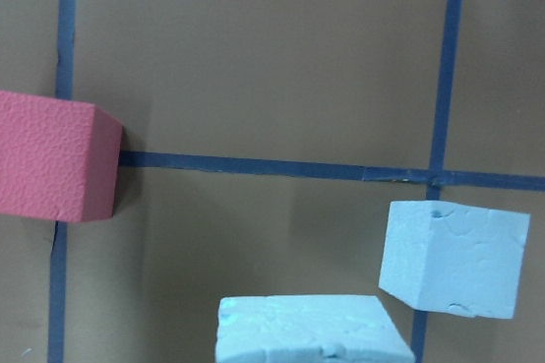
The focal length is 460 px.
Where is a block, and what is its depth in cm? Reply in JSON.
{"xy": [41, 154], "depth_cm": 22.8}
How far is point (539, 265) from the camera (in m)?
0.324
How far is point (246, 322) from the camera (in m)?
0.145
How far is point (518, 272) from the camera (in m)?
0.259
